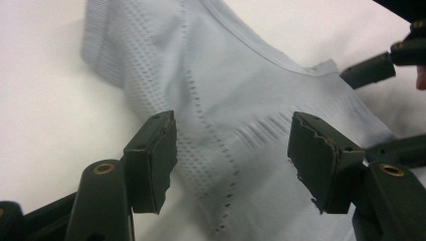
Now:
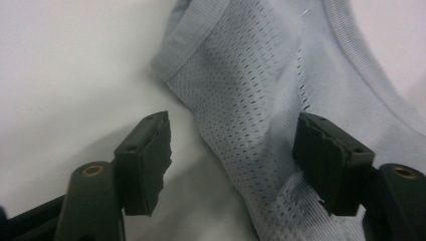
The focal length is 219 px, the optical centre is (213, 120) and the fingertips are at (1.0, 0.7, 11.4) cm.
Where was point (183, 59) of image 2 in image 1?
[97, 48]
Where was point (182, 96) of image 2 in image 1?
[110, 77]
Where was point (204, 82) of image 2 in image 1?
[118, 62]
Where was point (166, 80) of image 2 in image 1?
[95, 68]
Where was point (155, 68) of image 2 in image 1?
[84, 61]
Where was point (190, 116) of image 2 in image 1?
[123, 93]
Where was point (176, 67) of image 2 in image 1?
[96, 56]
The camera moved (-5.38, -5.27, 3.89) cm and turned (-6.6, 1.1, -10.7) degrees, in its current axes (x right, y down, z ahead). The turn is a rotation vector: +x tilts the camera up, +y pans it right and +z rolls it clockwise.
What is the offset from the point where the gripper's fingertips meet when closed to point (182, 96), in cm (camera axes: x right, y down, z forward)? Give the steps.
Same point in image 1: (110, 77)
Lens distortion: small
Without the rotation = (110, 77) rotated by (6.6, -1.1, 10.7) degrees = (114, 30)
Parallax in x = 114 - 182 = -68 px
Pixels from centre = 114 - 213 = -99 px
Depth = (focal length × move right - pixels from centre × move ahead) / parallax = (219 × (-5.38) - (-99) × 3.89) / (-68) = (-1178.22 - (-385.11)) / (-68) = -793.11 / (-68) = 11.7 cm
Right of the camera = (x - centre x) × depth / focal length = (182 - 213) × 11.7 / 219 = -1.7 cm
Down from the camera = (y - centre y) × depth / focal length = (96 - 120) × 11.7 / 219 = -1.3 cm
Offset = (right, down, depth) - fingertips = (-1.7, -1.3, 11.7) - (1.0, 0.7, 11.4) = (-2.7, -2.0, 0.3) cm
Would closing now pinch that exact spot? no
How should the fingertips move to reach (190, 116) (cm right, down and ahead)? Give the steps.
Same point in image 1: (123, 93)
Lens distortion: small
Without the rotation = (123, 93) rotated by (6.6, -1.1, 10.7) degrees = (125, 49)
Parallax in y = 49 - 116 = -67 px
Pixels from centre = 49 - 120 = -71 px
Depth = (focal length × move down - pixels from centre × move ahead) / parallax = (219 × (-5.27) - (-71) × 3.89) / (-67) = (-1154.13 - (-276.19)) / (-67) = -877.94 / (-67) = 13.1 cm
Right of the camera = (x - centre x) × depth / focal length = (190 - 213) × 13.1 / 219 = -1.4 cm
Down from the camera = (y - centre y) × depth / focal length = (116 - 120) × 13.1 / 219 = -0.2 cm
Offset = (right, down, depth) - fingertips = (-1.4, -0.2, 13.1) - (1.0, 0.7, 11.4) = (-2.4, -0.9, 1.7) cm
Would closing now pinch that exact spot? no
